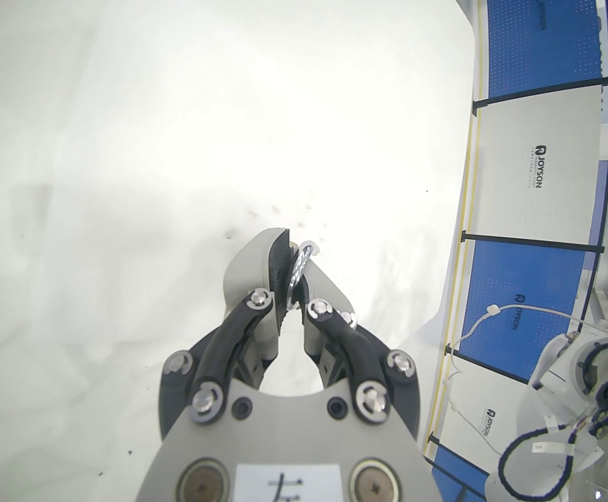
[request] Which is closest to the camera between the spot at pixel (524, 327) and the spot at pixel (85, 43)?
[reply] the spot at pixel (85, 43)
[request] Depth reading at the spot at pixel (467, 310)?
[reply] 2.66 meters
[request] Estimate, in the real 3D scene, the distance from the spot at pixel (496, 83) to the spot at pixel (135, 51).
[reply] 3.39 meters
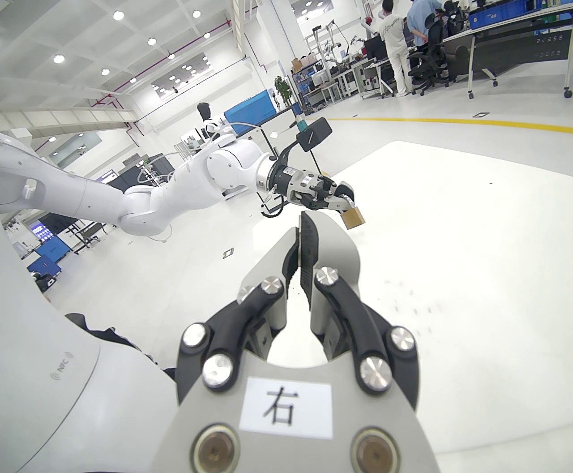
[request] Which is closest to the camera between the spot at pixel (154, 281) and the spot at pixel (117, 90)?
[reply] the spot at pixel (154, 281)
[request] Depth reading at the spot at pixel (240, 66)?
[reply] 5.95 meters
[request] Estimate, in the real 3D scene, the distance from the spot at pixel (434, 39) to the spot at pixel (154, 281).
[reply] 5.55 meters
